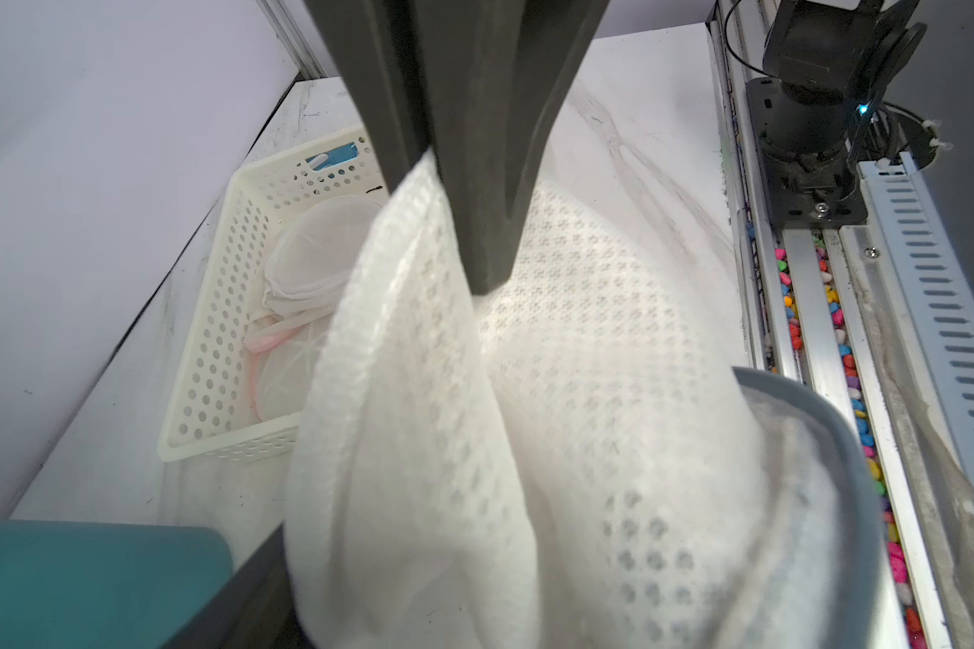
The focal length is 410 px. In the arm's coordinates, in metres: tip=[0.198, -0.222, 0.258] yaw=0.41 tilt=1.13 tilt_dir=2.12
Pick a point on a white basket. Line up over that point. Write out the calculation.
White basket: pixel (216, 411)
Going straight down, the gripper lands at: (578, 573)
Gap right in the image ≈ -0.316 m
Gap up in the image ≈ 0.121 m
Image right, in the arm's axes = (cos(yaw), sin(yaw)) = (cos(0.41), sin(0.41)) = (0.917, 0.399)
Image up, in the arm's axes = (-sin(yaw), cos(yaw)) = (-0.399, 0.917)
Move = gap right · image right + gap up · image up = -0.316 · (0.917, 0.399) + 0.121 · (-0.399, 0.917) = (-0.338, -0.015) m
Goal = tip + move = (0.198, -0.222) + (-0.338, -0.015) = (-0.140, -0.237) m
Distance to move = √((-0.338)² + (-0.015)²) = 0.338 m
Lined up before the move (within 0.02 m)? 0.338 ≥ 0.02, so no
